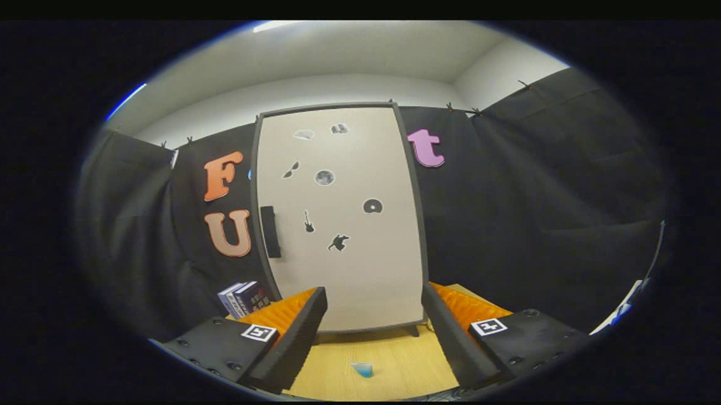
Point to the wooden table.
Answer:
(397, 367)

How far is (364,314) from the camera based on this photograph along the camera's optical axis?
1.485 feet

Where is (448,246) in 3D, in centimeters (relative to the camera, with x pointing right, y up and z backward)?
(49.0, -27.6, -104.4)

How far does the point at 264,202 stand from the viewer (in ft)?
1.527

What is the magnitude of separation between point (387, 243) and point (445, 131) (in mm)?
1041

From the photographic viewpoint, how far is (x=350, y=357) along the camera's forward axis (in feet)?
1.393

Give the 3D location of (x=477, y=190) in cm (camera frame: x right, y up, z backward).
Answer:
(70.3, 9.4, -109.3)

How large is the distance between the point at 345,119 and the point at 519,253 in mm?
1205

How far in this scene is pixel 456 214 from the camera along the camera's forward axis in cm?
106.9

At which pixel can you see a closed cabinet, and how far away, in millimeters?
(341, 217), 474 millimeters

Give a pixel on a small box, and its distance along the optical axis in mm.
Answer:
[246,298], 611 mm

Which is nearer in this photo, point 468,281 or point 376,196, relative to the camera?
point 376,196

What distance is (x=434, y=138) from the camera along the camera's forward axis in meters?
1.132

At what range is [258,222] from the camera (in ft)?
1.495

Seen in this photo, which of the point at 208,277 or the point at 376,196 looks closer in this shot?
the point at 376,196

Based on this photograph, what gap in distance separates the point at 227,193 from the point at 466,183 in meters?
1.469

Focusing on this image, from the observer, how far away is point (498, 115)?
1.003 metres

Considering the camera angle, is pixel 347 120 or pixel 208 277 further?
pixel 208 277

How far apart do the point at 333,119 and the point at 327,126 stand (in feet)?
0.104

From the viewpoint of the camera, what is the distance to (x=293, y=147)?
0.490m
